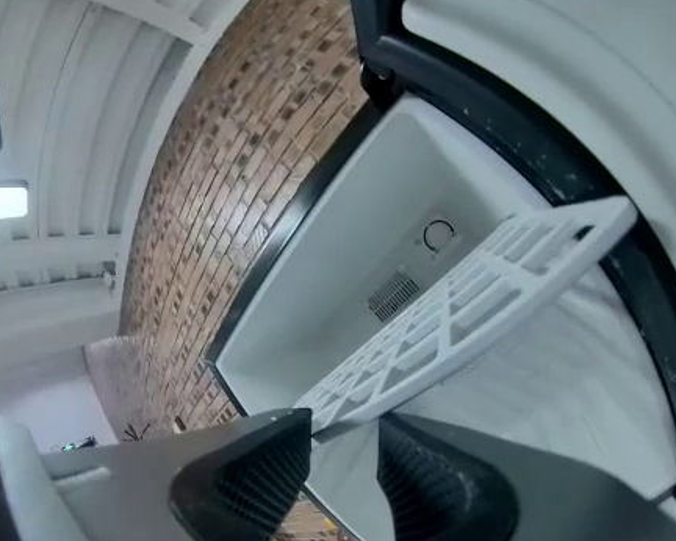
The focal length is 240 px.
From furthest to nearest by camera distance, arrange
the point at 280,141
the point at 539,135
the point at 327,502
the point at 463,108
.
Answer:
1. the point at 280,141
2. the point at 327,502
3. the point at 463,108
4. the point at 539,135

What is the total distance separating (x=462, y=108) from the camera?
0.096 metres

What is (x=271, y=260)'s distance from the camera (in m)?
0.224

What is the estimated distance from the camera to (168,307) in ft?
3.388

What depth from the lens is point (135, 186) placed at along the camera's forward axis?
47.04 inches

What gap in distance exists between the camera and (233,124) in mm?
744

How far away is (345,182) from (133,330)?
192.9cm

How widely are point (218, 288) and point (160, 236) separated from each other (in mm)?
534

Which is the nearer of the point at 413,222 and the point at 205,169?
the point at 413,222

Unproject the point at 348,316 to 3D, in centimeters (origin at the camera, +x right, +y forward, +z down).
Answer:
(1.8, 42.4, 8.3)

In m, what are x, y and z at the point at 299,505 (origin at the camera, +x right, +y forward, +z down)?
(-0.178, 0.738, 1.013)

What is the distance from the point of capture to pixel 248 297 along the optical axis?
0.808 feet

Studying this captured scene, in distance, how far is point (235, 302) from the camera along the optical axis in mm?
259

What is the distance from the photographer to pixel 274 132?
2.169ft

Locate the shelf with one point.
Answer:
(471, 302)

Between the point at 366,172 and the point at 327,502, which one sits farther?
the point at 327,502

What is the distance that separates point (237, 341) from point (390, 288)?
0.805 feet

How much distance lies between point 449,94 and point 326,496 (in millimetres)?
409
